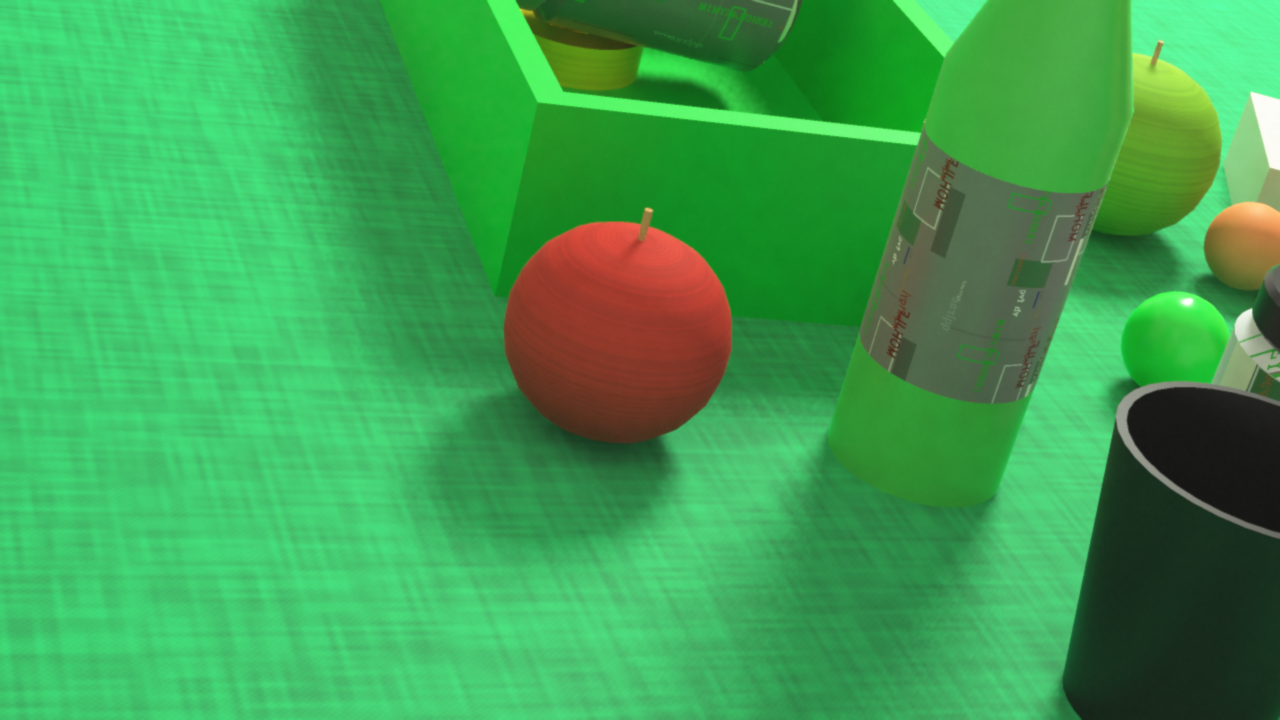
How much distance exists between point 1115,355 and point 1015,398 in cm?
15.8

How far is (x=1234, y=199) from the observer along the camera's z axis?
1.024 metres

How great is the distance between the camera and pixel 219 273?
2.454 feet

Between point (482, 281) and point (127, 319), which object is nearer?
point (127, 319)

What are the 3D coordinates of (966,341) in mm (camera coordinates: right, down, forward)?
(102, -6, 691)

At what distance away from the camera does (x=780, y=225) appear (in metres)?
0.793

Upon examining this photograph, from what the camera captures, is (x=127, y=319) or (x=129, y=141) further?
(x=129, y=141)

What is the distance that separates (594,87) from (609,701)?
427mm

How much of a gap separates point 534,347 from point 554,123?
105 mm

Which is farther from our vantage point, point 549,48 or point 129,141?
point 549,48

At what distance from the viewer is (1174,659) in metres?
0.601

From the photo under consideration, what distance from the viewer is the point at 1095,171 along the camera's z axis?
0.671 m

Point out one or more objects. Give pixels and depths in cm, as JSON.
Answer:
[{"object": "ball", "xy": [1243, 244], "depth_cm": 91.7}]

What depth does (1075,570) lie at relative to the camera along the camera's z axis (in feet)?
2.313

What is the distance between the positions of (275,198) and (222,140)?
0.048 metres

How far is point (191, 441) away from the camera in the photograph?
654 millimetres

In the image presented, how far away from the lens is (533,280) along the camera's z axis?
0.684 metres

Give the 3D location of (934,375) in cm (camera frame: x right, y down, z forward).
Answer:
(9.3, 0.5, 69.9)
